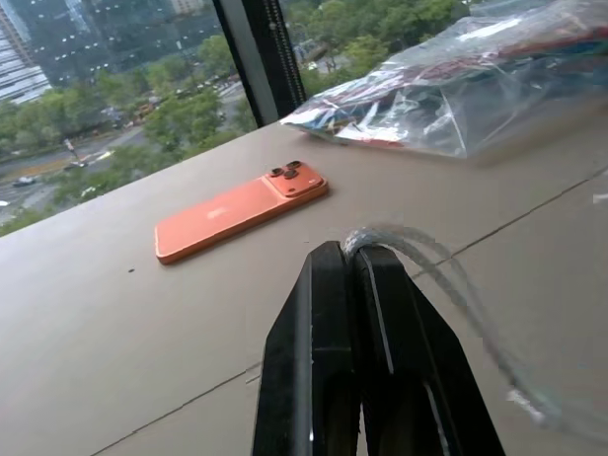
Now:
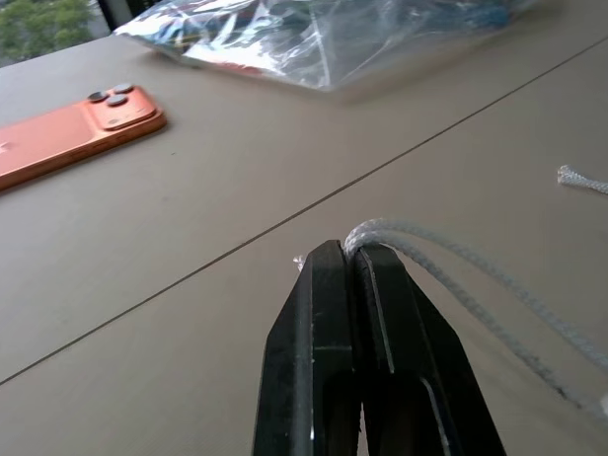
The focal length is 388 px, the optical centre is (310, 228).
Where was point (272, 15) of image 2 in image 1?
[409, 99]
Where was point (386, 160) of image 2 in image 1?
[523, 210]
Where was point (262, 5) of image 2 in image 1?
[399, 93]
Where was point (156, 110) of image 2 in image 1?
[322, 179]
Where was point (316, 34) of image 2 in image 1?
[448, 111]
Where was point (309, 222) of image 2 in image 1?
[461, 261]
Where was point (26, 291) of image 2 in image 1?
[251, 309]
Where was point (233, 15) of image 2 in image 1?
[375, 102]
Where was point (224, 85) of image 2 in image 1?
[370, 157]
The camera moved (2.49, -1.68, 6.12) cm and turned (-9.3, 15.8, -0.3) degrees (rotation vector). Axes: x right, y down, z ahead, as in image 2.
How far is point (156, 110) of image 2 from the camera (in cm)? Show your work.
In image 1: (322, 179)
Lens distortion: small
With the camera's turn undone = (322, 179) rotated by (9.3, -15.8, 0.3) degrees = (212, 110)
Parallax in x = 212 - 156 = 56 px
Pixels from centre = 212 - 310 = -98 px
Depth = (focal length * move right - pixels from centre * move ahead) / parallax = (388 * 2.49 - (-98) * 6.12) / 56 = (966.12 - (-599.76)) / 56 = 1565.88 / 56 = 28.0 cm
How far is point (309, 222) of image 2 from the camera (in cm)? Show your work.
In image 1: (461, 261)
Lens distortion: small
With the camera's turn undone = (461, 261) rotated by (9.3, -15.8, 0.3) degrees = (347, 198)
Parallax in x = 347 - 309 = 38 px
Pixels from centre = 347 - 310 = 37 px
Depth = (focal length * move right - pixels from centre * move ahead) / parallax = (388 * 2.49 - 37 * 6.12) / 38 = (966.12 - 226.44) / 38 = 739.68 / 38 = 19.5 cm
